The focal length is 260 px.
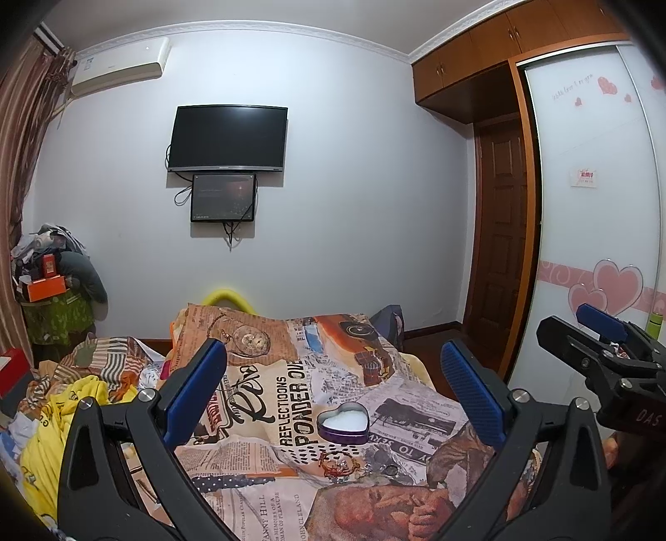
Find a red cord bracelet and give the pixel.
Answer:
(338, 461)

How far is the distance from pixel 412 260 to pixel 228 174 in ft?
4.92

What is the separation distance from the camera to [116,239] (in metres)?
1.21

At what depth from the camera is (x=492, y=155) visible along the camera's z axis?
5.876 feet

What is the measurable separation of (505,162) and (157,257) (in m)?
2.72

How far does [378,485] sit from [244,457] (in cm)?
20.9

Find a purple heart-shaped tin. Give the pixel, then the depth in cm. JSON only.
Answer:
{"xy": [344, 423], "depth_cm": 42.3}

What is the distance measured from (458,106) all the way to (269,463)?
7.938ft

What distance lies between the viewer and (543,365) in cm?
92.3

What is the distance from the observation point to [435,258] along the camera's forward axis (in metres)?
2.09

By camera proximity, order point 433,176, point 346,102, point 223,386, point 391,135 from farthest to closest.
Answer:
point 433,176 → point 391,135 → point 346,102 → point 223,386

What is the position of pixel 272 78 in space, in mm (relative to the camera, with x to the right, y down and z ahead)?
(-423, -1316, 1380)

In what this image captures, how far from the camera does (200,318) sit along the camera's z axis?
0.78 metres

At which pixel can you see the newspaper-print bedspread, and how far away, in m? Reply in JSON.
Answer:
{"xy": [267, 400], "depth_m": 0.492}

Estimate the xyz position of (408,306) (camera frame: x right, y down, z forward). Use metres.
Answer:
(0.630, 0.319, 2.078)

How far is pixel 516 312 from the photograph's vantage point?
1.10m

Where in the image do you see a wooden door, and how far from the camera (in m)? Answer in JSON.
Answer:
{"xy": [500, 258], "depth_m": 1.828}

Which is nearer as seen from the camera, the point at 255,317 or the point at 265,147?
the point at 255,317

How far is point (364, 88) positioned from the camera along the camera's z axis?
161.5cm

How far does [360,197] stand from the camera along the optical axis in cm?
175.3

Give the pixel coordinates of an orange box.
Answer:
[46, 287]

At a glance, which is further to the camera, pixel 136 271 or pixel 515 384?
pixel 136 271
